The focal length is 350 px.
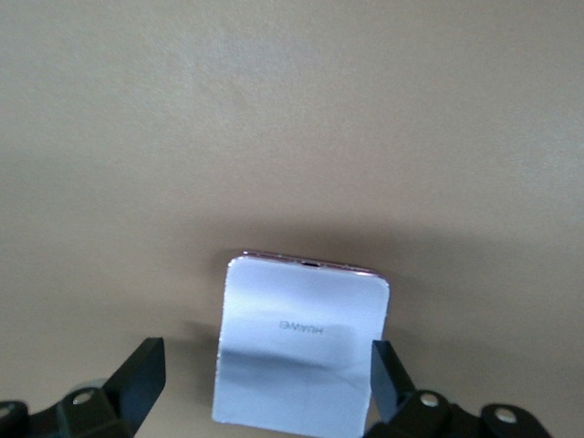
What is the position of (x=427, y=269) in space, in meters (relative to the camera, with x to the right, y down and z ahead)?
(0.066, 0.024, 0.175)

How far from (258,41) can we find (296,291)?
0.379ft

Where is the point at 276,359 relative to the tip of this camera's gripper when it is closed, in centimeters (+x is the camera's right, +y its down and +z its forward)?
(0.2, 0.5, 0.0)

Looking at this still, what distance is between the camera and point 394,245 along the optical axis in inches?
6.82

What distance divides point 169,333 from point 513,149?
7.57 inches

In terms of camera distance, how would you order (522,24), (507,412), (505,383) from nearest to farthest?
1. (507,412)
2. (522,24)
3. (505,383)

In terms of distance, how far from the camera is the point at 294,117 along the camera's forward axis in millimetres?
166

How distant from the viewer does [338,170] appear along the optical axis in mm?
169

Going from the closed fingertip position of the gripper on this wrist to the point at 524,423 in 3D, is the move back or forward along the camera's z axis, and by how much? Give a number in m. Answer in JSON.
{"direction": "back", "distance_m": 0.070}

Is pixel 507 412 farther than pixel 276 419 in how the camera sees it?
No

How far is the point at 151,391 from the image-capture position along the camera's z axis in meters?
0.136

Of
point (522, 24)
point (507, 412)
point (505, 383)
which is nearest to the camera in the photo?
point (507, 412)

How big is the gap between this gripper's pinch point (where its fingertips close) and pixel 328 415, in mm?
44

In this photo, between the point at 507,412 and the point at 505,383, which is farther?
the point at 505,383

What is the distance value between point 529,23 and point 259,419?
0.223 m

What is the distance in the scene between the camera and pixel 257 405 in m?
0.167

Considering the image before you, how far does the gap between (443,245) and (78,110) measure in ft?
0.616

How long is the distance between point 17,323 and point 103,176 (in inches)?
3.57

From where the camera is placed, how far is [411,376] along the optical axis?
18.3cm

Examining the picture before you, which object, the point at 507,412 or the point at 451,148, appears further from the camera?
the point at 451,148

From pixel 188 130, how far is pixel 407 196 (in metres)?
0.109

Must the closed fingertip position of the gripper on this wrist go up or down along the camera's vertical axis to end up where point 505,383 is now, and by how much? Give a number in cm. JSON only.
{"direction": "down", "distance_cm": 2.6}

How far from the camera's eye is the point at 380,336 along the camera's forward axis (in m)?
0.161

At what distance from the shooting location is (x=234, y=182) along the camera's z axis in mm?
170

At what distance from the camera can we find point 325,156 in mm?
168

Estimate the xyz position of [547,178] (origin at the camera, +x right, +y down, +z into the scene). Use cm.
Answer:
(12.2, -2.0, 16.8)

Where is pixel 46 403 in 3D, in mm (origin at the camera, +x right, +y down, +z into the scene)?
(-132, 98, 187)
